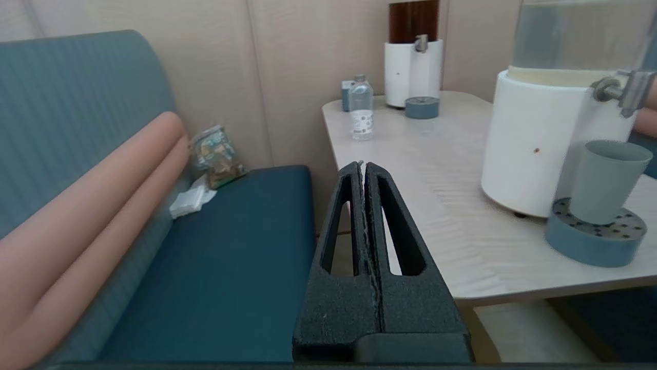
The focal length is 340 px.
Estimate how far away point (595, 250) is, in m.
0.479
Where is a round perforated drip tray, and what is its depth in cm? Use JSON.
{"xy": [626, 229], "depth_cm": 48.4}
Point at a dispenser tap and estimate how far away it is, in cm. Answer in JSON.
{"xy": [630, 95], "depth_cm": 43.5}
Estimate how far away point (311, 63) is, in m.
1.377
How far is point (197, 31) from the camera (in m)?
1.243
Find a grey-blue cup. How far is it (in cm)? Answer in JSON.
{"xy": [601, 204], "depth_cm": 48.1}
